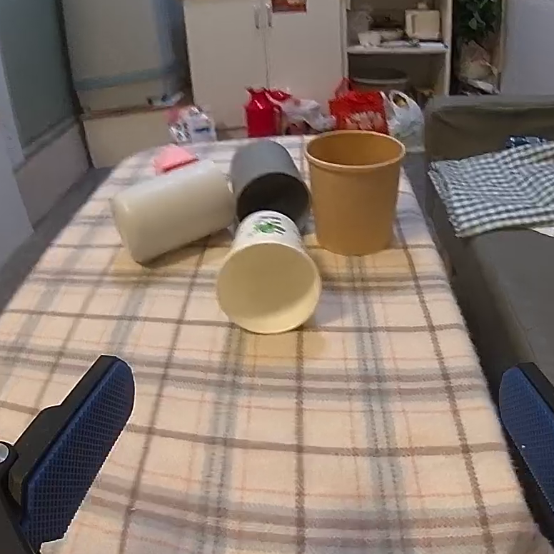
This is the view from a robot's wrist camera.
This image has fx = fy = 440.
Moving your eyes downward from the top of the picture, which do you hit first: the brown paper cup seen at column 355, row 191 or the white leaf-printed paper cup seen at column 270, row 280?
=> the brown paper cup
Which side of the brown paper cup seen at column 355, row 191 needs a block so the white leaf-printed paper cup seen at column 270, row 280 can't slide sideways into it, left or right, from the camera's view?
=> left
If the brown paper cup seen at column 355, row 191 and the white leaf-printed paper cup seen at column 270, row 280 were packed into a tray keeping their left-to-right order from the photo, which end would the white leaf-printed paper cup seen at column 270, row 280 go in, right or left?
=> left
